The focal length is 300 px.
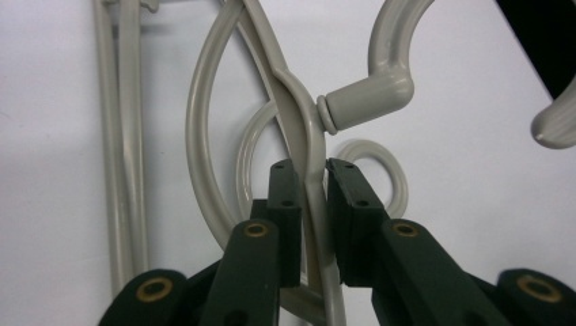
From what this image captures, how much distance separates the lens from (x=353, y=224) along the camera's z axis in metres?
0.072

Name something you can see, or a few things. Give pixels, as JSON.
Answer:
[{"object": "top hanger", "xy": [314, 135]}]

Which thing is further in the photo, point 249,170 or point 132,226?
point 249,170

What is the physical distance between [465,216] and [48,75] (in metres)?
0.310

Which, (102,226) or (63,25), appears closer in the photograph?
(102,226)

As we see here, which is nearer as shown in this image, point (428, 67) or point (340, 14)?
point (340, 14)

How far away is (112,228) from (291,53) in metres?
0.170

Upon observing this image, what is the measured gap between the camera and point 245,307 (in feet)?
0.157

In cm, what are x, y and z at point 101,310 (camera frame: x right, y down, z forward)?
(-8.6, 6.8, 13.4)

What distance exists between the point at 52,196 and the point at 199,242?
2.86 inches

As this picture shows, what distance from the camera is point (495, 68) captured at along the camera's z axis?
352 mm

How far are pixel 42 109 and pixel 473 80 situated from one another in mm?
378

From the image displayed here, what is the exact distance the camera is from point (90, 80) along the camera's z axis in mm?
163

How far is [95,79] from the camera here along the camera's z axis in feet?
0.539

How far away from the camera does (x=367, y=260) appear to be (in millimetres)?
72

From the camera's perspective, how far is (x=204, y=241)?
16.1 centimetres

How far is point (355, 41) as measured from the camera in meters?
0.265

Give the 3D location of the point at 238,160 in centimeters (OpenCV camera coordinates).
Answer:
(-3.1, -0.1, 18.2)
